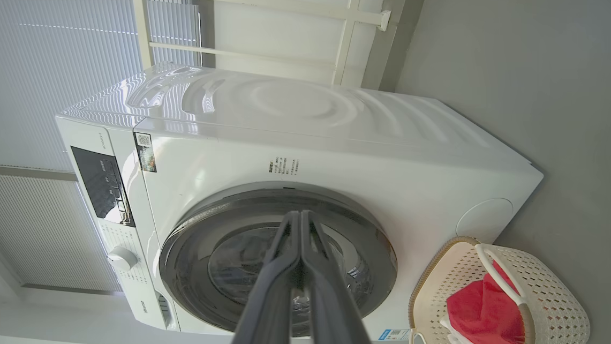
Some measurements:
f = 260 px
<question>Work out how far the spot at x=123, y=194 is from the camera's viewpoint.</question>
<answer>That's 417 mm.</answer>
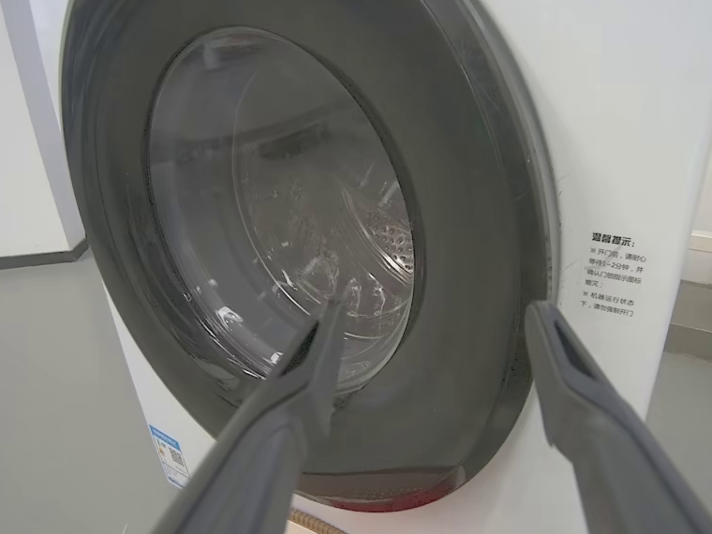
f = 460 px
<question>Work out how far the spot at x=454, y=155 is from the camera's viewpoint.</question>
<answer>That's 213 mm.</answer>
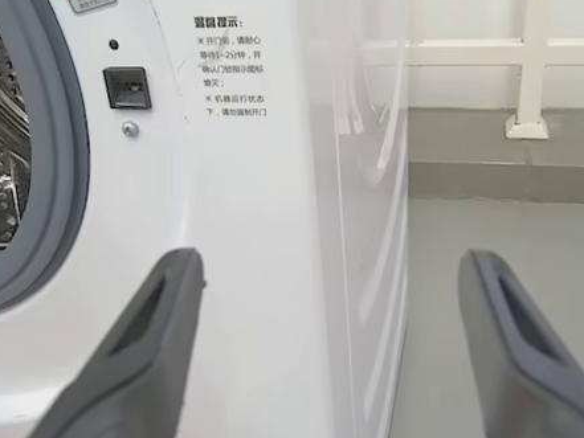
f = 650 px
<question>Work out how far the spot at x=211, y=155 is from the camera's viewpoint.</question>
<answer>That's 308 mm.</answer>
